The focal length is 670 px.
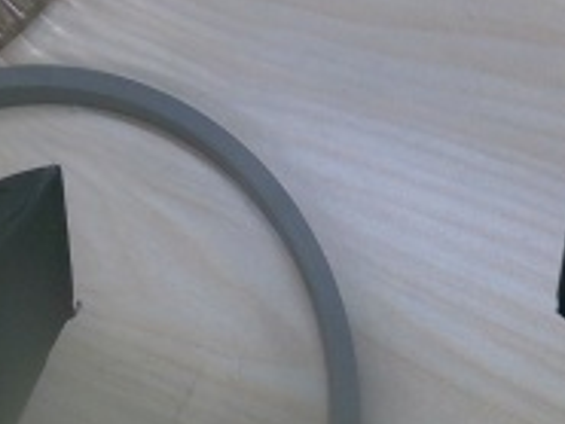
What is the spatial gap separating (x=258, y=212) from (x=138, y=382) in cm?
6.4

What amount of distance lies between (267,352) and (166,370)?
32 mm

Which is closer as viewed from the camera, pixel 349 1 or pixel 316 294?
pixel 316 294

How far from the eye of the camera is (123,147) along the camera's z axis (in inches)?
8.69

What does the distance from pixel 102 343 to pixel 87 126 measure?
72 millimetres

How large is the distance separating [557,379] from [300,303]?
0.078 metres

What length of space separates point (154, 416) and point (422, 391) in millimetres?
81

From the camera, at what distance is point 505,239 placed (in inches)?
8.23

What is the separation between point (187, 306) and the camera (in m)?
0.210

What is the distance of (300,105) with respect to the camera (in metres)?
0.220

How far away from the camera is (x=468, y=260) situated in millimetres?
209

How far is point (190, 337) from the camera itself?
20.8 cm

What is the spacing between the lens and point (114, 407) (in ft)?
0.676

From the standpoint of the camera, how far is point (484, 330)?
205 millimetres

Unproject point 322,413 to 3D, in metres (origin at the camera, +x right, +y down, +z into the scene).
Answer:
(0.012, 0.059, 0.203)

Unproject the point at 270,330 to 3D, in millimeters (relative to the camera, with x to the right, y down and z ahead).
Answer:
(-4, 36, 208)

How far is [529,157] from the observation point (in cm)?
21.3

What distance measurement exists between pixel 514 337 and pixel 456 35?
3.90 inches

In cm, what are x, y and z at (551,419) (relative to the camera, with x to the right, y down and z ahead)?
(7.7, 6.0, 19.9)
